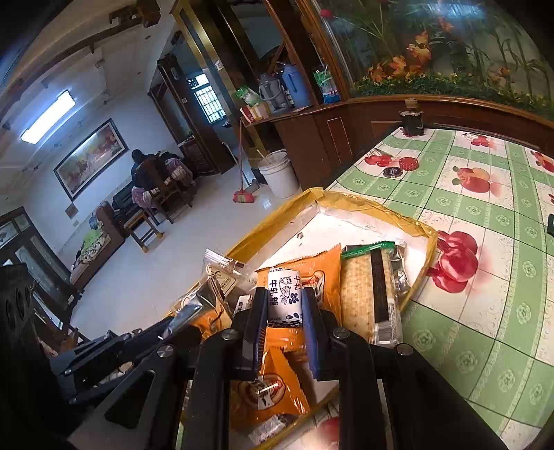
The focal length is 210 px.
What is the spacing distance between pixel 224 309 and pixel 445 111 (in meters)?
1.245

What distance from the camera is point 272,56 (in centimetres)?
146.0

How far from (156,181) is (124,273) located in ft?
4.473

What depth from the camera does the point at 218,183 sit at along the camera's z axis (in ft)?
10.450

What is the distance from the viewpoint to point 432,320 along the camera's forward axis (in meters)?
0.145

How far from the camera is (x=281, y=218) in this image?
0.278m

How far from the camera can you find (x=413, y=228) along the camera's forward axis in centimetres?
19.1

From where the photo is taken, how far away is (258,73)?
160.9cm

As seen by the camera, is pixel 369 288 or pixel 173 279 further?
pixel 173 279

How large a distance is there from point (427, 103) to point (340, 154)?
73.1 cm

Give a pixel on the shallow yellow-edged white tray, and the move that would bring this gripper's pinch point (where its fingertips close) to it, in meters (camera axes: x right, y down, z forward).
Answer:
[349, 221], offset (0.086, -0.059, 0.139)

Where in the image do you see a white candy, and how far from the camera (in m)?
(284, 294), 0.121 m

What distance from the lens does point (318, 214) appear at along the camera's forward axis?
0.306 metres

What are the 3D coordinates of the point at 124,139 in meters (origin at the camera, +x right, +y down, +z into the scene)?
(-3.526, -2.209, 3.400)

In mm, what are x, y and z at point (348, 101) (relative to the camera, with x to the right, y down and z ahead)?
(409, -848, 1077)

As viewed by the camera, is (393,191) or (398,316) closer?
(398,316)

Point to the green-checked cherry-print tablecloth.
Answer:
[484, 276]

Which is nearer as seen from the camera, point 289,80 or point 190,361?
point 190,361

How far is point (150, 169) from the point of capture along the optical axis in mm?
2392

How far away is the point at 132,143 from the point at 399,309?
209.29 inches

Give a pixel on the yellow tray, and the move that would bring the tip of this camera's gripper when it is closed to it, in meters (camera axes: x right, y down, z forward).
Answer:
(421, 229), offset (0.139, -0.046, 0.054)
